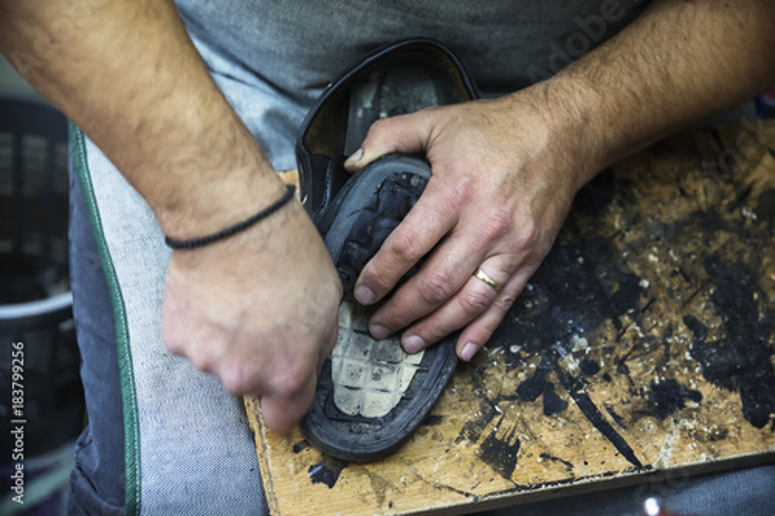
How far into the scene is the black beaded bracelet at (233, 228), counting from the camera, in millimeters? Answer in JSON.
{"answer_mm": 530}
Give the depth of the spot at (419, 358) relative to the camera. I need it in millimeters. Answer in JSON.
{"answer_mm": 641}
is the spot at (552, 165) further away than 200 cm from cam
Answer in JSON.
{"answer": false}
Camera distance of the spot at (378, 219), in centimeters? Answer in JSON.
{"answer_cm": 62.8}
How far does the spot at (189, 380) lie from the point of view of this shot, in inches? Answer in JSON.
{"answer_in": 25.5}
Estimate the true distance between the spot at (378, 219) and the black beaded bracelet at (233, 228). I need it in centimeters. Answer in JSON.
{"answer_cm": 12.3}
